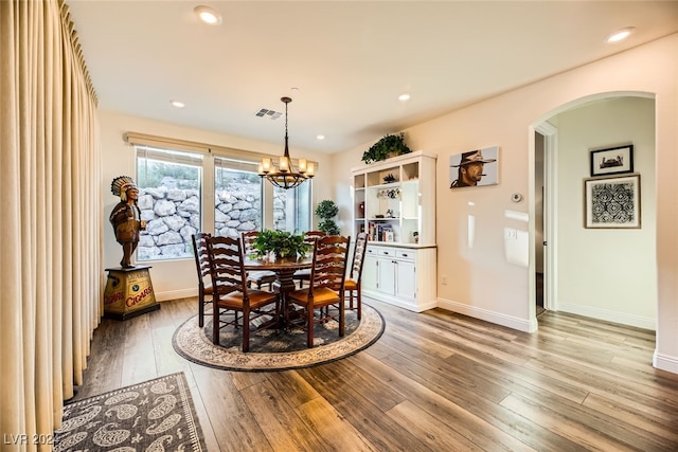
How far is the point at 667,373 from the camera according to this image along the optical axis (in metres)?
2.21

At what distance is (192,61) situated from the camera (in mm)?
2604

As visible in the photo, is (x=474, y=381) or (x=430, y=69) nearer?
(x=474, y=381)

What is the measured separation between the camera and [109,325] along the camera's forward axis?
3.23 metres

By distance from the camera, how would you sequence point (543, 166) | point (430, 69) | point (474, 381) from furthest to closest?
point (543, 166) > point (430, 69) > point (474, 381)

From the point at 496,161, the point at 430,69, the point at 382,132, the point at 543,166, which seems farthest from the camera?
the point at 382,132

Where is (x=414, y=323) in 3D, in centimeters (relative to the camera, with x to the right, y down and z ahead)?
(91, 117, 334)

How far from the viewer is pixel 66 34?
6.70 feet

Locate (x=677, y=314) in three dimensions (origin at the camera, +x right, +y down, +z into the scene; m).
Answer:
(2.70, 0.71, 2.22)

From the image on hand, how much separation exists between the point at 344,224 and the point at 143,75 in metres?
3.81

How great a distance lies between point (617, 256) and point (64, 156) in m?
5.51

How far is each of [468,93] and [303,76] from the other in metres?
1.92

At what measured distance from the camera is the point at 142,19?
6.82ft

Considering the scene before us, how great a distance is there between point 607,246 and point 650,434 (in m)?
2.52

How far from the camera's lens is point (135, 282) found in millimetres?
3578

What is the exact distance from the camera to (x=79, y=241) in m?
2.19

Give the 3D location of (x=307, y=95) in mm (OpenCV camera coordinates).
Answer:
(-370, -1541, 3289)

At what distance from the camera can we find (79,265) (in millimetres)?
2195

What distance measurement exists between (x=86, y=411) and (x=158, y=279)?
272 cm

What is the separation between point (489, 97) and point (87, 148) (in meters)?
4.42

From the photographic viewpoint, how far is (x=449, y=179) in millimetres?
3818

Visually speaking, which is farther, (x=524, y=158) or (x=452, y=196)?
(x=452, y=196)

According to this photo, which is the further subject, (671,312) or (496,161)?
(496,161)
